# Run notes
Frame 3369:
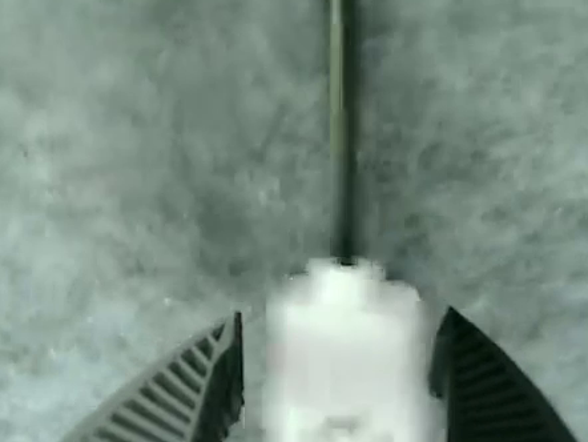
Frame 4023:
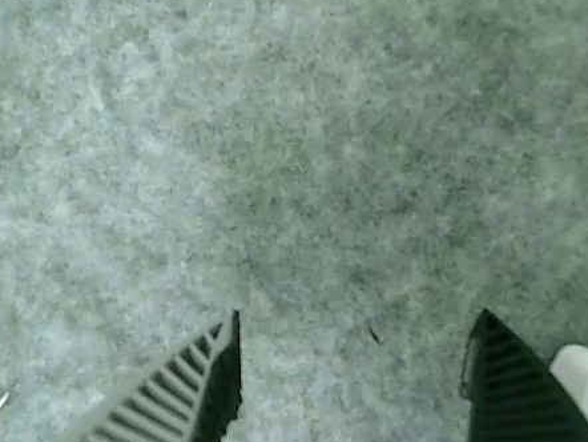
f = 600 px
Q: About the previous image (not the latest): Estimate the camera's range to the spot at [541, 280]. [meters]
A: 0.121
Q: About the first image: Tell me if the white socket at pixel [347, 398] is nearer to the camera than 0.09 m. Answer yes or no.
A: no
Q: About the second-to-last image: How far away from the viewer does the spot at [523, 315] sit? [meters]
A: 0.126
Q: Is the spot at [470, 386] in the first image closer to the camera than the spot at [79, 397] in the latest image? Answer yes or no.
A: yes
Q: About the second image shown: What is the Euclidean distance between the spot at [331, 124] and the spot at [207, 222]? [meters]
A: 0.030
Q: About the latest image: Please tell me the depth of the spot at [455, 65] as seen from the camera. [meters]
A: 0.108
